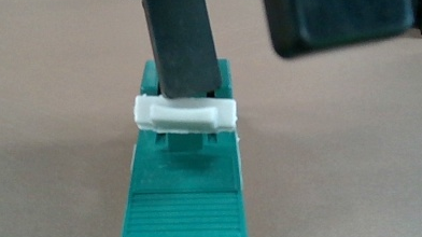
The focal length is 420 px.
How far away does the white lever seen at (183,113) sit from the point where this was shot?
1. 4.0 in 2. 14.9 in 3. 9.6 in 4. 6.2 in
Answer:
4
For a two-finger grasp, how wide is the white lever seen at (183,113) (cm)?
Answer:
1.3 cm
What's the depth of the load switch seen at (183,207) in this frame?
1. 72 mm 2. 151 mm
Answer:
2
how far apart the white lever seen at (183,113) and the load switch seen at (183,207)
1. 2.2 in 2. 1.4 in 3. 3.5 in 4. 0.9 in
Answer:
2
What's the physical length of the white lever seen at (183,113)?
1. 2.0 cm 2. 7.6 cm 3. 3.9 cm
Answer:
3
